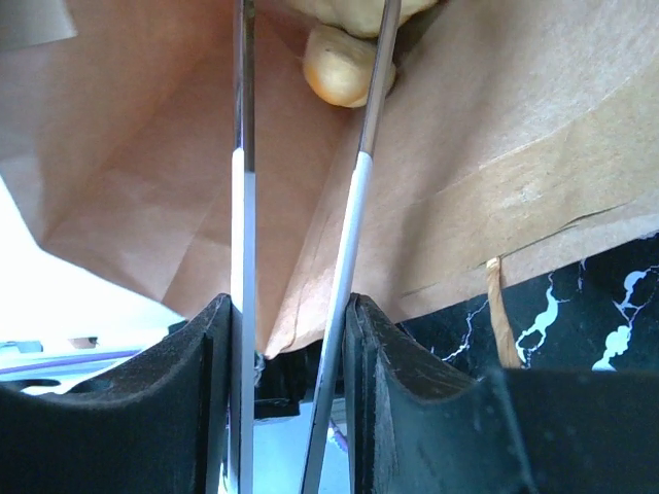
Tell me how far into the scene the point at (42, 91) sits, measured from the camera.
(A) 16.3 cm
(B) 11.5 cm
(A)
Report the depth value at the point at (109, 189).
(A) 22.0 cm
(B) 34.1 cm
(A)
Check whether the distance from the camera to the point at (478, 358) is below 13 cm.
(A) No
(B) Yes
(A)
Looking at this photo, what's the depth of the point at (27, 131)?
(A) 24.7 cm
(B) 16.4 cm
(B)
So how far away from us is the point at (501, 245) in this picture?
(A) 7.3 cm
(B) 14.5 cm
(B)
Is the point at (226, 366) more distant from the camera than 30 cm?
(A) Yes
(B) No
(B)
